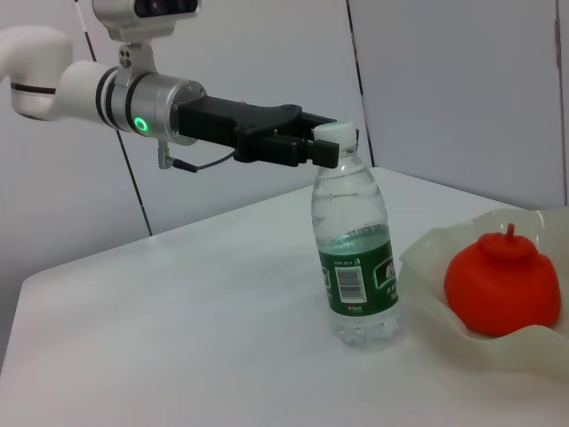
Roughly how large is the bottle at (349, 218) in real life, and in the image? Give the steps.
Physical size ≈ 18.4 cm
Endpoints: (332, 123), (372, 341)
Size in the image = √((372 − 332)² + (341 − 123)²) = 222 px
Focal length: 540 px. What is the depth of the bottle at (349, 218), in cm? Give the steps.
Distance = focal length × physical size ÷ size in the image = 540 × 18.4 ÷ 222 = 44.8 cm
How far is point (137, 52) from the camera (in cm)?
44.6
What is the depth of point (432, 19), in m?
0.704
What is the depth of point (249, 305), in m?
0.568
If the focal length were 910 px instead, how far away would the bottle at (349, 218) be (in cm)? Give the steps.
Distance = focal length × physical size ÷ size in the image = 910 × 18.4 ÷ 222 = 75.4 cm
